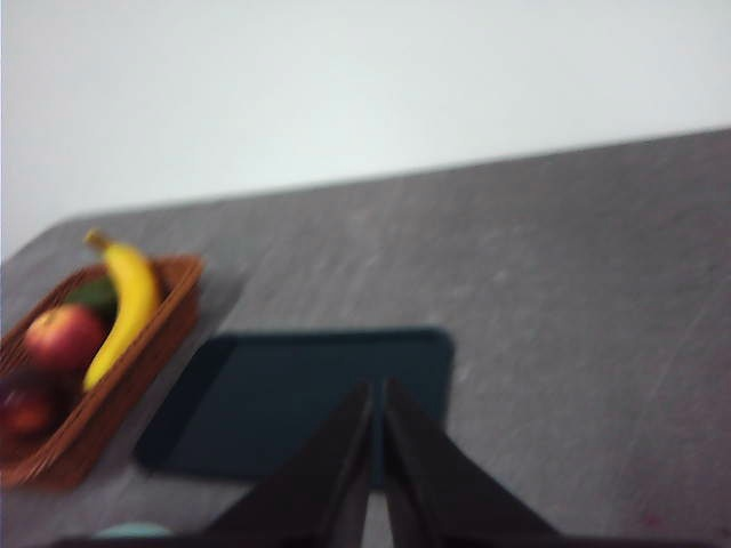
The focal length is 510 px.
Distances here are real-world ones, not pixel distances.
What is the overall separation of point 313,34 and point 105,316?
439 mm

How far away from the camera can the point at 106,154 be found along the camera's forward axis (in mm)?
872

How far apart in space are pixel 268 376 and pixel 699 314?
14.79 inches

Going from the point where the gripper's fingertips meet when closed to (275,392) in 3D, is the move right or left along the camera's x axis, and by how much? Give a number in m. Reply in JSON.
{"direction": "left", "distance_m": 0.091}

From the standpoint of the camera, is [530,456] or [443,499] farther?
[530,456]

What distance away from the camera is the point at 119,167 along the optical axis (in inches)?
34.80

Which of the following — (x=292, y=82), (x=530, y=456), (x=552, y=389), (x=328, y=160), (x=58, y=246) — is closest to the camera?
(x=530, y=456)

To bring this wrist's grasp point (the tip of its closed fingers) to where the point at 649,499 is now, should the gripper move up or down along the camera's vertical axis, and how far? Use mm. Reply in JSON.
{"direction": "down", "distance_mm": 110}

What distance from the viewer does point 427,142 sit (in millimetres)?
740

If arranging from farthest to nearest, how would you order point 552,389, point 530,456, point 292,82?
point 292,82
point 552,389
point 530,456

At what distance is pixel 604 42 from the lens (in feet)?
2.037

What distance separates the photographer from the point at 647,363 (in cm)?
39.6

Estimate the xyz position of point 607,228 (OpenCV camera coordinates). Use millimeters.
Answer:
(243, -46, 540)

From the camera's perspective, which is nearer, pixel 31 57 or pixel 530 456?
pixel 530 456

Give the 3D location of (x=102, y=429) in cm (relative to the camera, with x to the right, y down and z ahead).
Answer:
(-24.0, 13.9, 45.7)

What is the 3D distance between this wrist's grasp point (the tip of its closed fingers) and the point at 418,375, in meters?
0.324

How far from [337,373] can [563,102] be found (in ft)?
1.526

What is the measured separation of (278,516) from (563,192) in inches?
24.09

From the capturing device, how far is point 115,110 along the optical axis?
2.681ft

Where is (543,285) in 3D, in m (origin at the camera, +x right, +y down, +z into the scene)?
(0.162, 0.013, 0.495)

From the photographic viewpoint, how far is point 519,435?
37.5 centimetres

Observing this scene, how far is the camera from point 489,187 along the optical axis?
67.0 cm

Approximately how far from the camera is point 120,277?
56.3 centimetres

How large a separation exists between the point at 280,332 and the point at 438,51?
41.2cm

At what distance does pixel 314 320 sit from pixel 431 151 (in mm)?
338

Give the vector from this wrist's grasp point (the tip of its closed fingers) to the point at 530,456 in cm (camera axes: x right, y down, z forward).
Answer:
(10.8, 9.8, 23.7)

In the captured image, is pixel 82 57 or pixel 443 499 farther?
pixel 82 57
